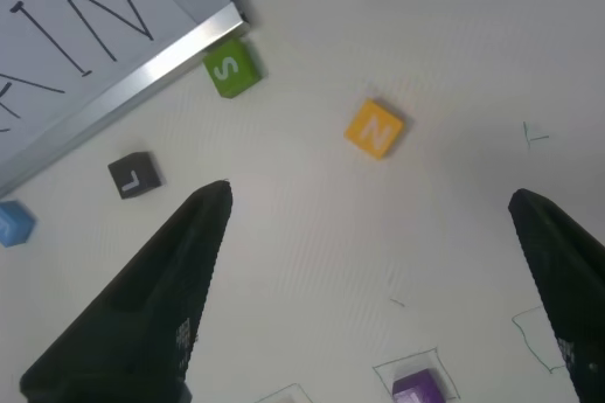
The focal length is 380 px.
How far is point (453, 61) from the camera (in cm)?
24.4
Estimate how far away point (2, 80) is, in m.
0.260
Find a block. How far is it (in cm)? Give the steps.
Pixel: (228, 62)
Edges: (211, 79), (250, 58)
Span in pixels = sqrt((250 - 211)**2 + (79 - 58)**2) = 44 px
Actual span ~ 3.2 cm
Depth = focal length * actual span / span in pixels = 380 * 3.2 / 44 = 27.6 cm
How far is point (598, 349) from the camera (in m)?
0.081
